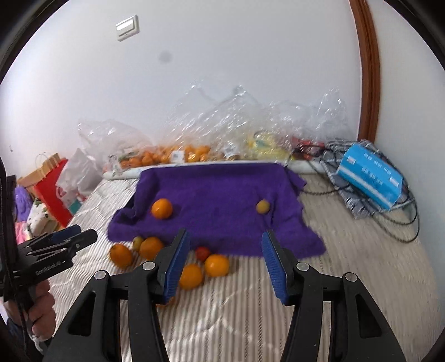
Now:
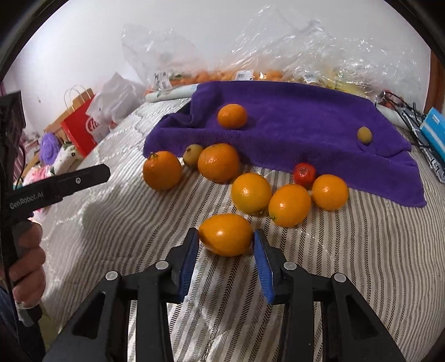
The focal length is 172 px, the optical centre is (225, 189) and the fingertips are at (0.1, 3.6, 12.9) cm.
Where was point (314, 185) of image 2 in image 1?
[206, 262]
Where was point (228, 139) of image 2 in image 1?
[156, 235]
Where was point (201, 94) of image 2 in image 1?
[142, 184]
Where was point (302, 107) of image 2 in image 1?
[219, 186]
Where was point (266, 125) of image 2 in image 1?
[186, 213]
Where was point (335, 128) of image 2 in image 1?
[241, 204]
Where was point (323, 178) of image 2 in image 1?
[210, 258]
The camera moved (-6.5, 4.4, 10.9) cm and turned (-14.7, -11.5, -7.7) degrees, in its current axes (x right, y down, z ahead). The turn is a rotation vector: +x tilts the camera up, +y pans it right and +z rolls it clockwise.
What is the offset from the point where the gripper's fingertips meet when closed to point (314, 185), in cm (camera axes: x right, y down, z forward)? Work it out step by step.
Same point in image 1: (206, 262)
Lens distortion: too large to triangulate
Depth by eye ~ 13.3 cm
Right of the camera ~ 7.6 cm
Down from the camera ~ -0.4 cm
Offset = (right, down, depth) - fingertips = (7.6, -0.4, 13.3) - (0.1, 3.6, 12.9) = (7.5, -4.0, 0.4) cm
If I closed now, would that point be between the fingertips? no
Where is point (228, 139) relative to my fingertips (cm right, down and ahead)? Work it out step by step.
Same point in image 1: (156, 235)
Lens distortion: too large to triangulate
Depth by eye ~ 17.4 cm
Right of the camera ~ 0.2 cm
Down from the camera ~ -5.2 cm
Offset = (right, down, depth) - fingertips = (0.2, -5.2, 17.4) - (0.1, 3.6, 12.9) = (0.1, -8.8, 4.5) cm
If I closed now, would that point be between the fingertips? no
